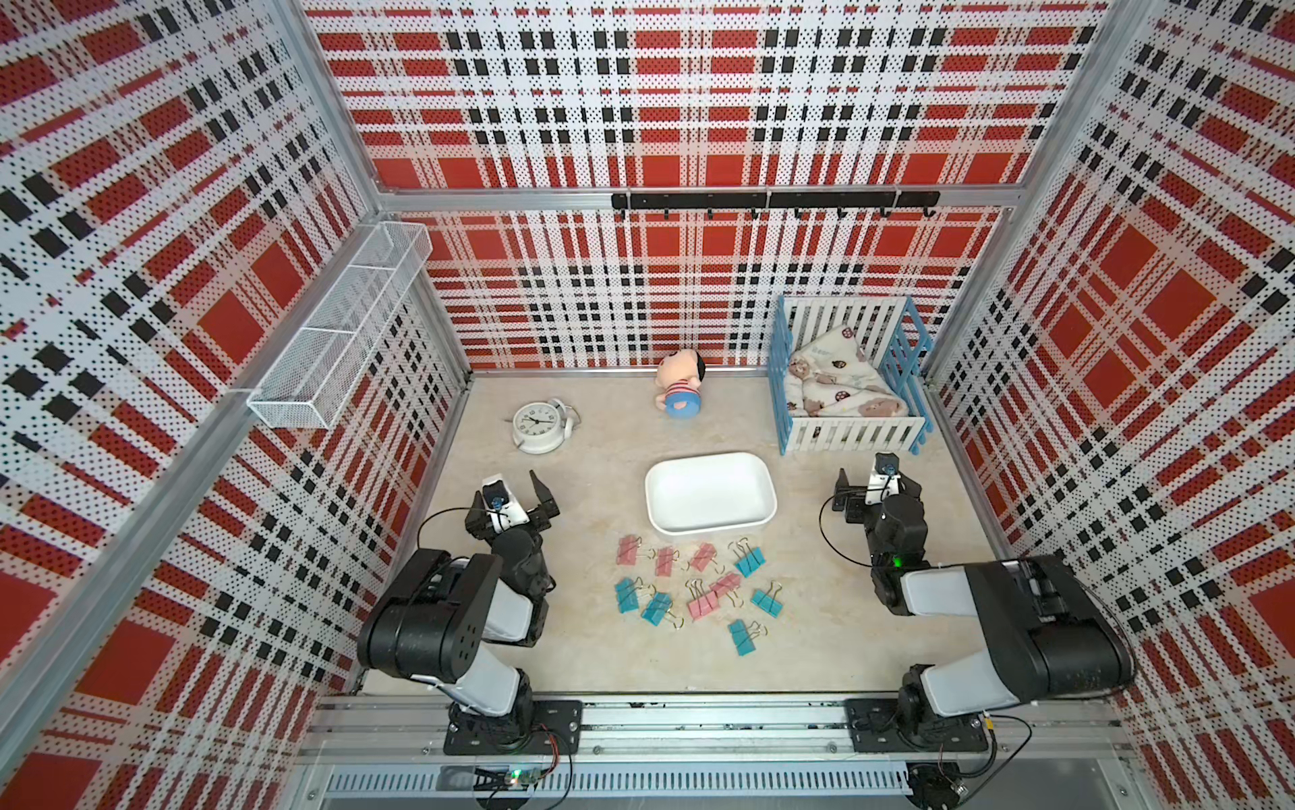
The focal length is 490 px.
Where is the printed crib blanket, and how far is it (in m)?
(833, 375), 1.191 m
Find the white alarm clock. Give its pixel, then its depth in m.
(539, 428), 1.076 m
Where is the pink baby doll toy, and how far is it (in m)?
(680, 372), 1.131 m
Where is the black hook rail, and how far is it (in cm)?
(620, 202), 89.9 cm
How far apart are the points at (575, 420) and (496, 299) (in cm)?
33.3
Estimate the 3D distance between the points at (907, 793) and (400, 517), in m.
0.993
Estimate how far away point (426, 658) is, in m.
0.448
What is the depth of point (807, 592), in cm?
88.6
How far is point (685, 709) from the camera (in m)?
0.775
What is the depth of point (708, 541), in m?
0.939
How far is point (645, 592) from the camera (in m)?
0.885
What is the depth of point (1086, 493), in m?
0.809
